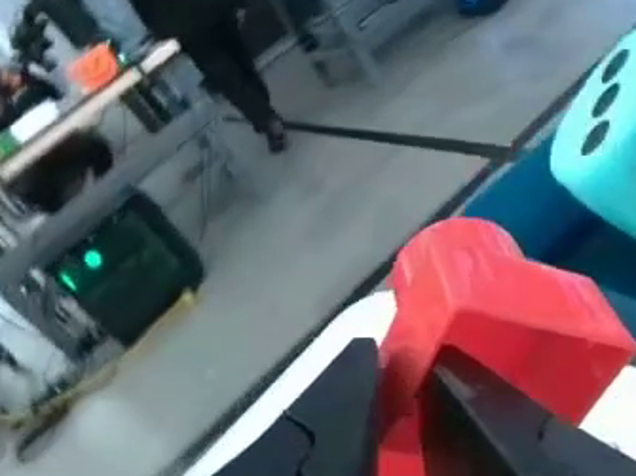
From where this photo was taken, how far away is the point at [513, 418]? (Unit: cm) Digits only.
7.2

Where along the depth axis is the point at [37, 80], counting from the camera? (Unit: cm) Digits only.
291.8

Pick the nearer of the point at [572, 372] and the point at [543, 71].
point at [572, 372]

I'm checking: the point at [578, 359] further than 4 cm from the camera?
Yes

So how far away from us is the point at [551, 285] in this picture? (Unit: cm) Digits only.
10.2

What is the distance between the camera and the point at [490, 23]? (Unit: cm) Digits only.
333.1

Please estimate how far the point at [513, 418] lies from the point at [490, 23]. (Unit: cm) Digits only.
358.8

